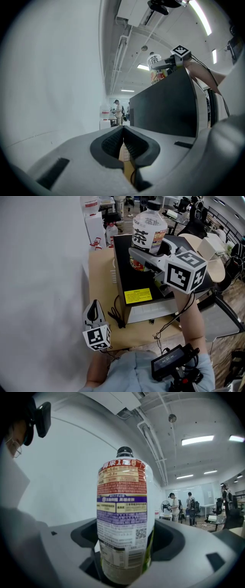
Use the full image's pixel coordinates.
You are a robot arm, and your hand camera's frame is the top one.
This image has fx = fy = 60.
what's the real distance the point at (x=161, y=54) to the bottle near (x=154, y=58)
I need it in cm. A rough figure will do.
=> 337
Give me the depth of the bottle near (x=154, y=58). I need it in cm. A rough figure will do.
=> 22
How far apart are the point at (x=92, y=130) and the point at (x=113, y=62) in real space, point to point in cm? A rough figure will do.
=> 313
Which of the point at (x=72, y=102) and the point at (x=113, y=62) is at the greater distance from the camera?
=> point at (x=113, y=62)
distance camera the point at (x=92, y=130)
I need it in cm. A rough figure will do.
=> 79
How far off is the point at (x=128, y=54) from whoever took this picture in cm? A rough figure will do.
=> 242
